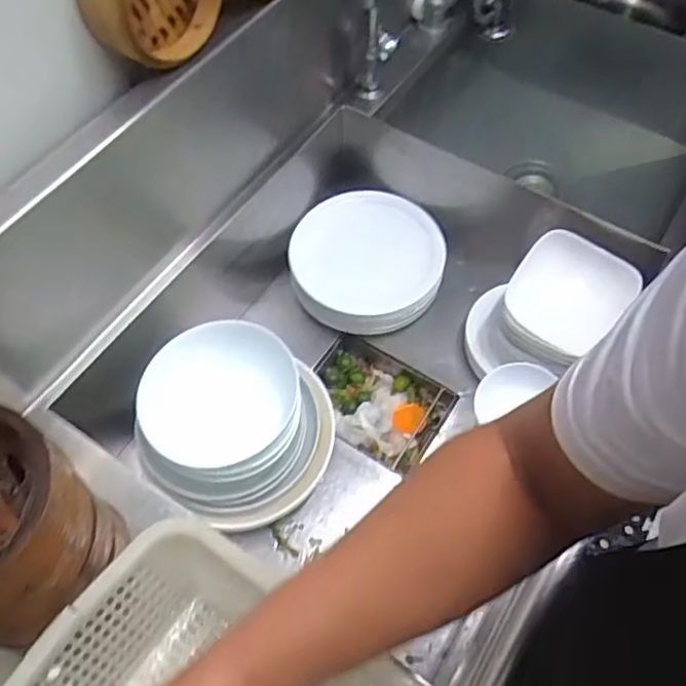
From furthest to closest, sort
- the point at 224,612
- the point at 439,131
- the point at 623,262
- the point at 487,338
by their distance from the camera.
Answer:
the point at 439,131, the point at 487,338, the point at 623,262, the point at 224,612

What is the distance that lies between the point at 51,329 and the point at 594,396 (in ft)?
2.02

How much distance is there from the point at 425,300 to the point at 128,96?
0.48m

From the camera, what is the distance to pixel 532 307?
2.700 ft

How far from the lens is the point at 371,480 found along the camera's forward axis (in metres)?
0.89

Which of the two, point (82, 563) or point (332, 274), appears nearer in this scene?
point (82, 563)

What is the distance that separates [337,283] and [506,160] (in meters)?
0.60

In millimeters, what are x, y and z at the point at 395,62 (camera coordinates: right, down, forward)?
(78, -414, 965)

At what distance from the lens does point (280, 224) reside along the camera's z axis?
0.99 metres

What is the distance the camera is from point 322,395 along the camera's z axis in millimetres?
858

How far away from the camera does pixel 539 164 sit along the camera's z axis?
3.697 ft

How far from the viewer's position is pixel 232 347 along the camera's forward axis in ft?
2.71

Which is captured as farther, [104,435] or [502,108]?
[502,108]

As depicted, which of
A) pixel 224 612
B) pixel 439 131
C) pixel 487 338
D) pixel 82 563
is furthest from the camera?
pixel 439 131

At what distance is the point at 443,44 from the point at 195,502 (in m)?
0.81

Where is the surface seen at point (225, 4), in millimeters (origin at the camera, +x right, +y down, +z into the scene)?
(-122, -352, 680)

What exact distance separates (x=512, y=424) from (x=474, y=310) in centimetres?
58.6

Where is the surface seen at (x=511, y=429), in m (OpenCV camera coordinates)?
(0.105, 0.054, 0.407)

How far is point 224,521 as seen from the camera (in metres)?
0.79

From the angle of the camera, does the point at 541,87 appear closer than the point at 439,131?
Yes

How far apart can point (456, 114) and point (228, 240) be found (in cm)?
48.4

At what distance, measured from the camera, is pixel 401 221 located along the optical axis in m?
0.99

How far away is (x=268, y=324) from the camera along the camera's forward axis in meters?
1.01
